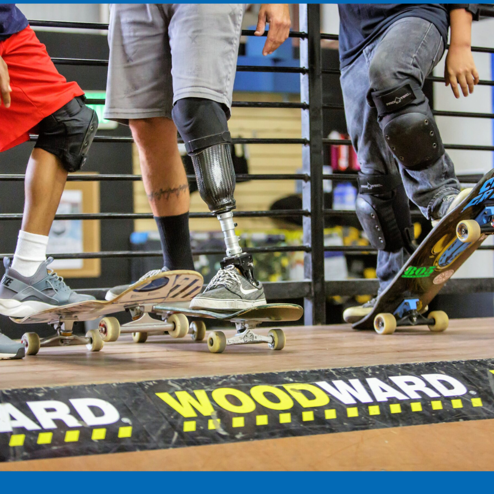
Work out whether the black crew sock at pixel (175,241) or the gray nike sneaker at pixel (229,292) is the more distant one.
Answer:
the black crew sock
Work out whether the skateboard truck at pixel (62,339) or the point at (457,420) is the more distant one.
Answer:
the skateboard truck at pixel (62,339)
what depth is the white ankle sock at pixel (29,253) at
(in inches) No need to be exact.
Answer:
about 84 in
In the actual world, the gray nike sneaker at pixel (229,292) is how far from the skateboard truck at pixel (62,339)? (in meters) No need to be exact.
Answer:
about 0.48 m
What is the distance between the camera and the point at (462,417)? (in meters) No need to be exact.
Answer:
about 1.67 m
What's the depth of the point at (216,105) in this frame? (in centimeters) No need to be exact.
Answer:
about 204 cm
